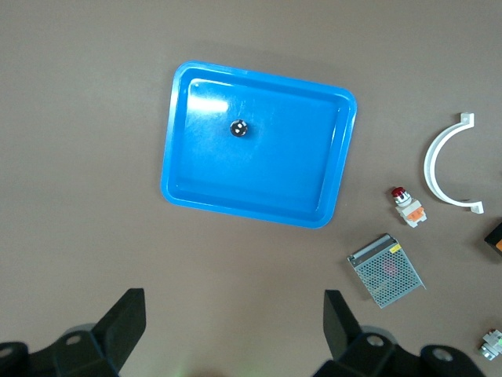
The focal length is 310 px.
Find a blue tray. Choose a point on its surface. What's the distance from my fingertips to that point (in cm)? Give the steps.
Where the fingertips would meet: at (234, 306), depth: about 16.4 cm
Blue tray: at (256, 141), depth: about 58.7 cm
Ahead = object depth - fingertip depth = 58.7 - 16.4 = 42.3 cm
Right of the fingertips: about 1.7 cm
Down from the fingertips: about -15.9 cm
Total distance = sqrt(ahead^2 + right^2 + down^2) = sqrt(42.3^2 + 1.7^2 + (-15.9)^2) = 45.2 cm
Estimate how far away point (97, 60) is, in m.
0.56
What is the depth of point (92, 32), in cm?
54.8
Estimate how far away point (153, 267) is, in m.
0.64
